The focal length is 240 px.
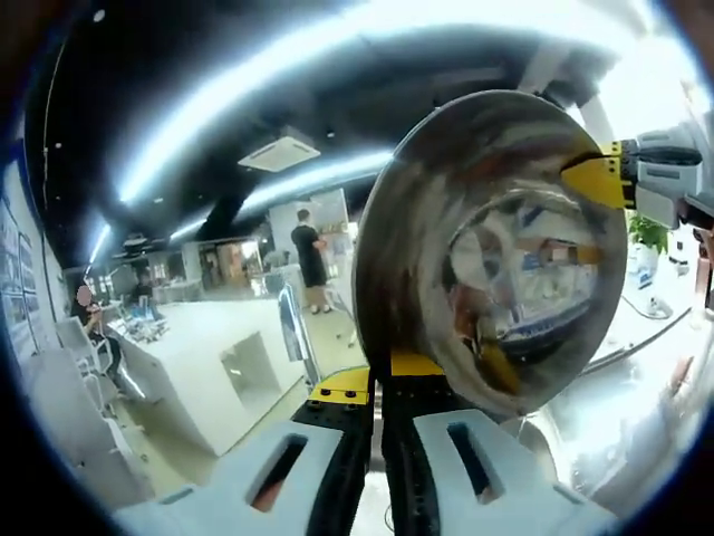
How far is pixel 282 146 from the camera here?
2.778 m

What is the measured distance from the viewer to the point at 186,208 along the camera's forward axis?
3.758 m

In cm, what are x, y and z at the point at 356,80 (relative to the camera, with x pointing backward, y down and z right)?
(-207.2, -192.6, -9.4)

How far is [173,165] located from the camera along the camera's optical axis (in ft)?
7.721

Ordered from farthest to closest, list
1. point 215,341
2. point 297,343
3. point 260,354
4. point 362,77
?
point 362,77
point 260,354
point 215,341
point 297,343

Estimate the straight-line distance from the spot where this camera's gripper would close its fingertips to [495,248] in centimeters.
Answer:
10.1

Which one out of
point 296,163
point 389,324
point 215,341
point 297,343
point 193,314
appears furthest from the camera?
point 296,163

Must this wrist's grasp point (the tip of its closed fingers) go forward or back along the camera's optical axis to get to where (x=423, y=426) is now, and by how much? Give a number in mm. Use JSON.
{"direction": "back", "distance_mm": 69}

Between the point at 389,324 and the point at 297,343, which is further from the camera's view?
the point at 297,343

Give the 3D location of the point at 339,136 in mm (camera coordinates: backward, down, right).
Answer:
(-3215, -1795, -379)

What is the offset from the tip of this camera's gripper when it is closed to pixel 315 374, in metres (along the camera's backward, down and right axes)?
(-0.254, 0.160, -0.087)

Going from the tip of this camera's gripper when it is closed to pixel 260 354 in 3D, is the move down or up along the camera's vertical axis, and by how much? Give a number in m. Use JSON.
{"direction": "down", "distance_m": 0.637}

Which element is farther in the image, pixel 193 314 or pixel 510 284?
pixel 193 314

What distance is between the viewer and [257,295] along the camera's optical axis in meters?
4.321

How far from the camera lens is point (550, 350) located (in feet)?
0.357

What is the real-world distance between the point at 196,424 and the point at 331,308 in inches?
110.75

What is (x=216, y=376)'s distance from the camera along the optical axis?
1.042 meters

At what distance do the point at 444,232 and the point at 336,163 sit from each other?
428.0cm

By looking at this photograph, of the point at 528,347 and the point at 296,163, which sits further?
the point at 296,163

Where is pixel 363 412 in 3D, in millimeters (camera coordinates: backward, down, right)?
(-68, 53, -1)

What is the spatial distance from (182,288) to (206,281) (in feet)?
2.319

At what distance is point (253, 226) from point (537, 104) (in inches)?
194.02

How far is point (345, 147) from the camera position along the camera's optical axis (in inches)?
140.89

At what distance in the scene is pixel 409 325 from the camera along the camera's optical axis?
0.119m

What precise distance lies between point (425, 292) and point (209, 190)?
15.135 ft

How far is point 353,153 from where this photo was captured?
12.489 feet

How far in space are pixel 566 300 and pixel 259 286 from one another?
4786 mm
